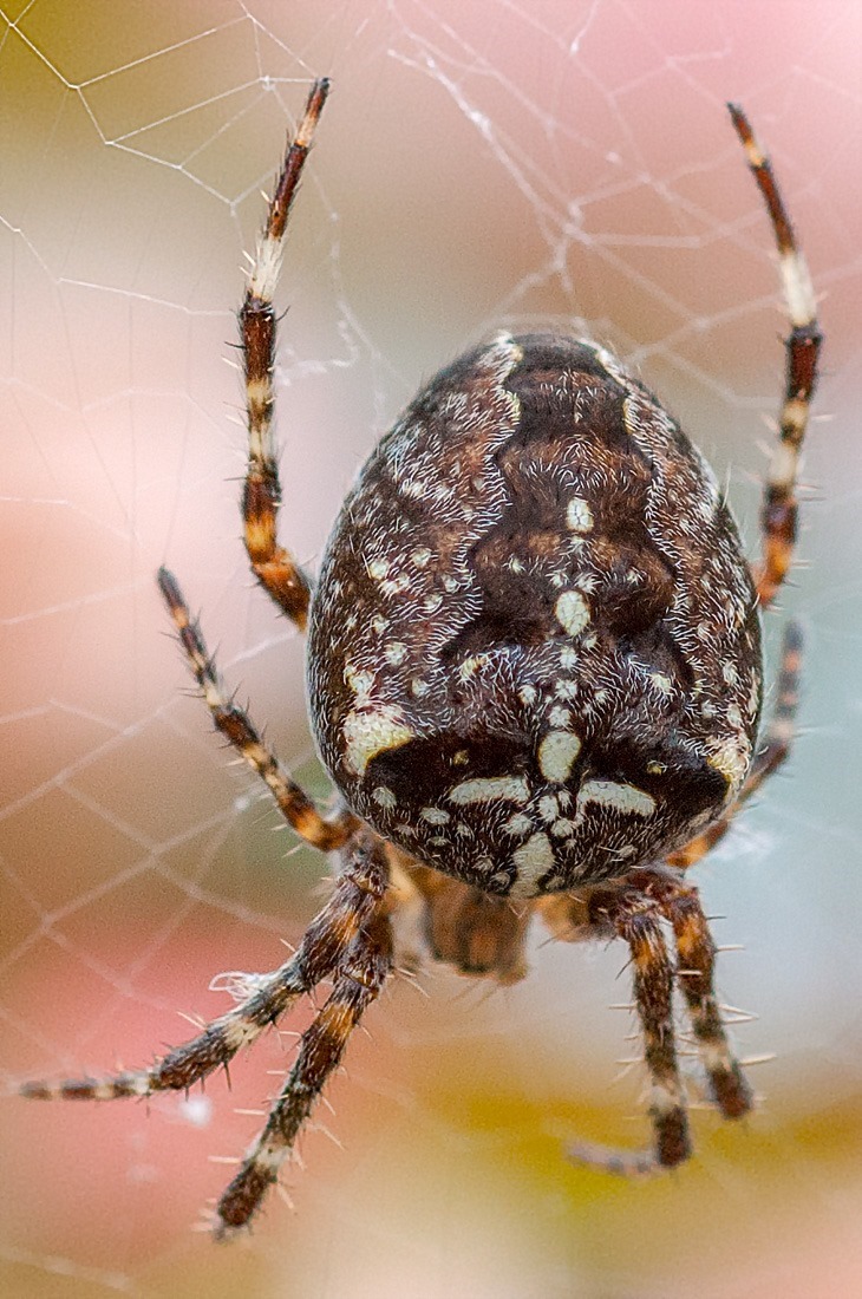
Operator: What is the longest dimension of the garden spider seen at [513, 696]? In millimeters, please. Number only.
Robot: 23
